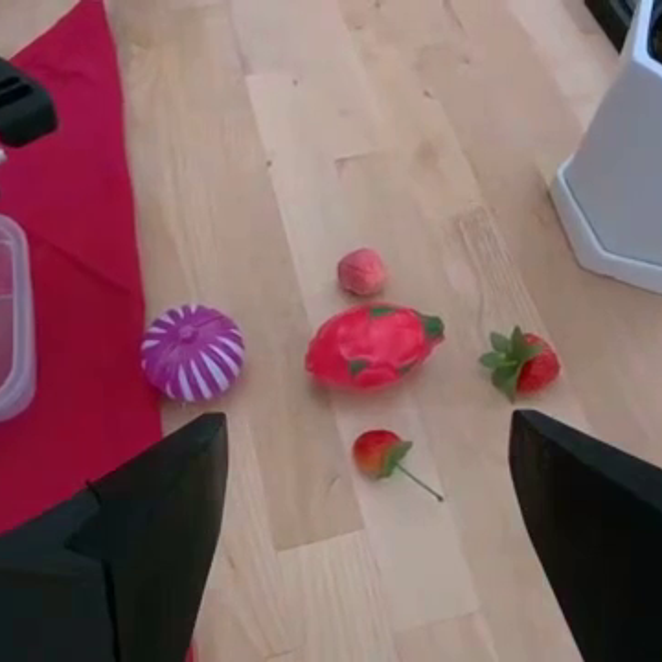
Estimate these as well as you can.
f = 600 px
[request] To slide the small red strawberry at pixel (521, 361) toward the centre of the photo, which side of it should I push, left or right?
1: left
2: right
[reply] 2: right
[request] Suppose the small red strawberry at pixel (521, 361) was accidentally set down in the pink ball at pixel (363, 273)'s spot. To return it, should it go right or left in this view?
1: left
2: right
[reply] 2: right
